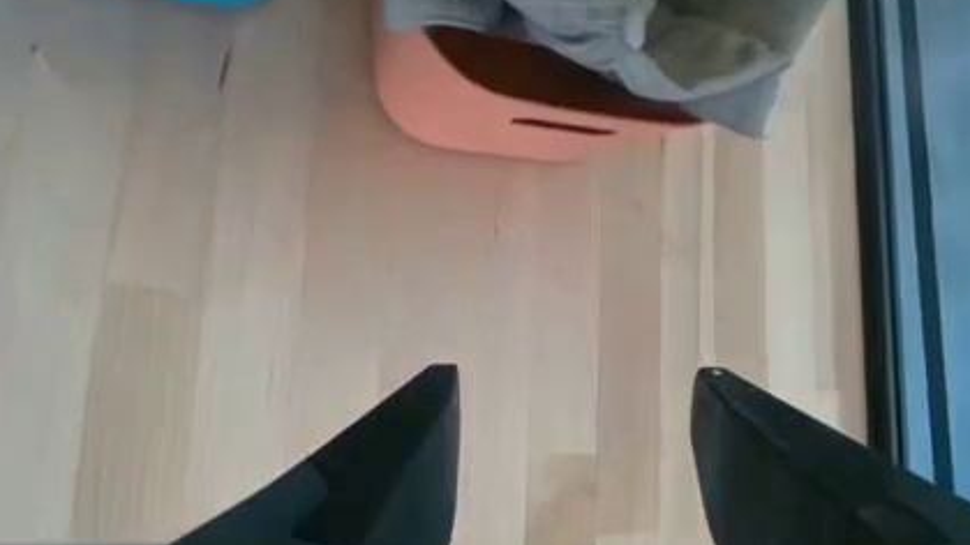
How far does the hand need to go straight ahead to be even with the orange bin at (x=483, y=93)? (Unit: cm) Tell me briefly.
=> 25.7 cm more.
State whether the orange bin at (x=483, y=93) appears left or right of the gripper. Tell me briefly.
=> My answer: left.
Which direction along the image's vertical axis must the gripper shift to point at the orange bin at (x=483, y=93)? Answer in a sentence.
=> Head up to aim at the orange bin at (x=483, y=93).
